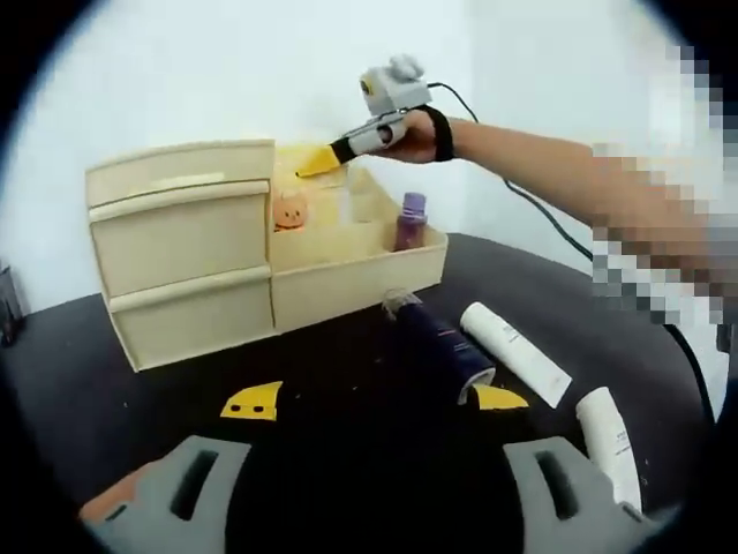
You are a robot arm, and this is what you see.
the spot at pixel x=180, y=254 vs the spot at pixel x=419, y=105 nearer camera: The spot at pixel x=180, y=254
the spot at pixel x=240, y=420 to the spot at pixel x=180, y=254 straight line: 10.9 centimetres
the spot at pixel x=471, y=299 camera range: 27.5 centimetres
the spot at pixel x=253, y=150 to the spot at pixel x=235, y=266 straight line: 7.7 centimetres
